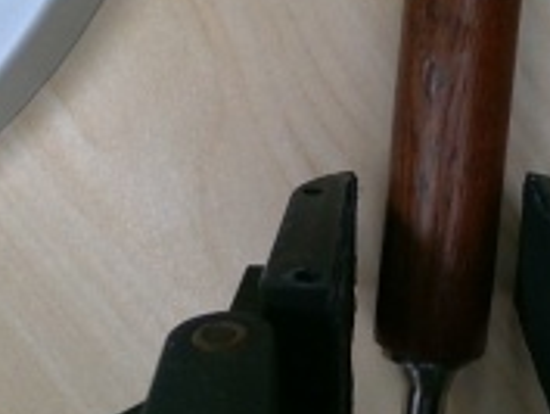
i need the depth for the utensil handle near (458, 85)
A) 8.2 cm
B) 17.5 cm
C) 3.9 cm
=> A) 8.2 cm
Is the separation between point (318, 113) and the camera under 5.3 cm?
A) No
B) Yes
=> A) No
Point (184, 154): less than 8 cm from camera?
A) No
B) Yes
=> A) No
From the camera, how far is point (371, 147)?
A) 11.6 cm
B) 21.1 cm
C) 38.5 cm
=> A) 11.6 cm
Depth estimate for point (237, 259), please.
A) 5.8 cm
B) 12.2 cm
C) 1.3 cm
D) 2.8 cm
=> B) 12.2 cm
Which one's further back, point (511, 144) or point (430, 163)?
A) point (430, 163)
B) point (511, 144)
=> B) point (511, 144)
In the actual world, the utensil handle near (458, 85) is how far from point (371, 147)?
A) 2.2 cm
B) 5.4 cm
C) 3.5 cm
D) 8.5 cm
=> C) 3.5 cm
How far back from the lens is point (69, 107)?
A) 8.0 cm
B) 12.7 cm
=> B) 12.7 cm
